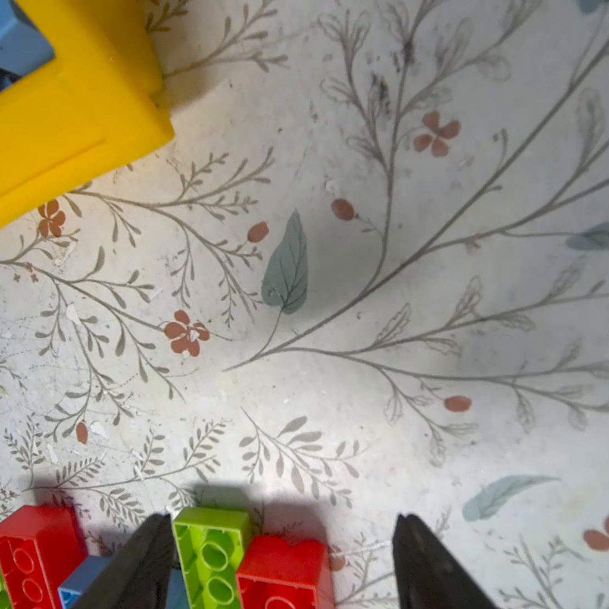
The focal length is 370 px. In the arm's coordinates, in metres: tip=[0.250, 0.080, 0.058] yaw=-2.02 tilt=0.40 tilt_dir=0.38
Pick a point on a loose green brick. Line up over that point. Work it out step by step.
Loose green brick: at (211, 573)
Where the gripper would land: (329, 439)
Gap right in the image ≈ -0.049 m
Gap up in the image ≈ -0.064 m
Image right, in the arm's axes = (cos(yaw), sin(yaw)) = (cos(-2.02), sin(-2.02)) = (-0.434, -0.901)
Image up, in the arm's axes = (-sin(yaw), cos(yaw)) = (0.901, -0.434)
Move = gap right * image right + gap up * image up = -0.049 * (-0.434, -0.901) + (-0.064) * (0.901, -0.434) = (-0.036, 0.072) m
Goal = tip + move = (0.250, 0.080) + (-0.036, 0.072) = (0.214, 0.152) m
Length of the move = sqrt((-0.036)^2 + 0.072^2) = 0.080 m
Lined up before moving (within 0.02 m)? 0.080 >= 0.02, so no
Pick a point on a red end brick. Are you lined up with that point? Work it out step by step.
Red end brick: at (284, 602)
Where the gripper would land: (329, 439)
Gap right in the image ≈ -0.014 m
Gap up in the image ≈ -0.063 m
Image right, in the arm's axes = (cos(yaw), sin(yaw)) = (cos(-2.02), sin(-2.02)) = (-0.434, -0.901)
Image up, in the arm's axes = (-sin(yaw), cos(yaw)) = (0.901, -0.434)
Move = gap right * image right + gap up * image up = -0.014 * (-0.434, -0.901) + (-0.063) * (0.901, -0.434) = (-0.051, 0.040) m
Goal = tip + move = (0.250, 0.080) + (-0.051, 0.040) = (0.199, 0.120) m
Length of the move = sqrt((-0.051)^2 + 0.040^2) = 0.065 m
Lined up (within 0.02 m)? 0.065 >= 0.02, so no
